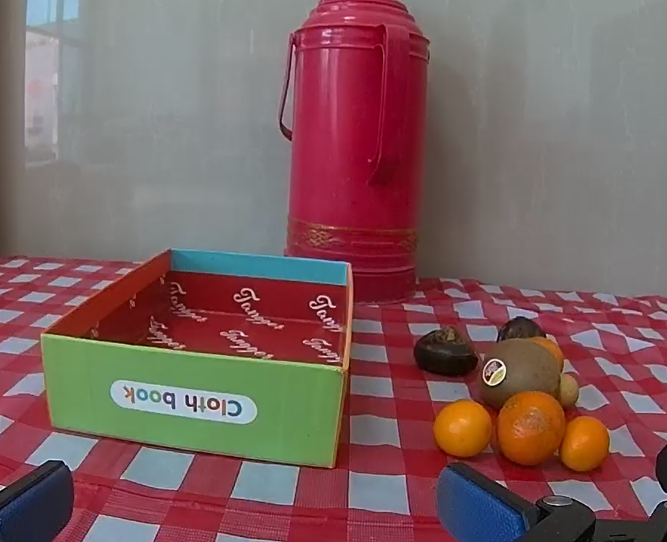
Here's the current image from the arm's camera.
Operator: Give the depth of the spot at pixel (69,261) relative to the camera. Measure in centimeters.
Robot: roughly 64.1 centimeters
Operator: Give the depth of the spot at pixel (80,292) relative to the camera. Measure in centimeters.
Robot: roughly 52.1 centimeters
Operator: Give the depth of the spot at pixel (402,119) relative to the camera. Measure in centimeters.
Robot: roughly 50.9 centimeters
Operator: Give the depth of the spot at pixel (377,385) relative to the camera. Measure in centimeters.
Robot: roughly 37.8 centimeters
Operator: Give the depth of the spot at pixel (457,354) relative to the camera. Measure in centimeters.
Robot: roughly 39.8 centimeters
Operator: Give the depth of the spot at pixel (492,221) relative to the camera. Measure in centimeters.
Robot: roughly 69.4 centimeters
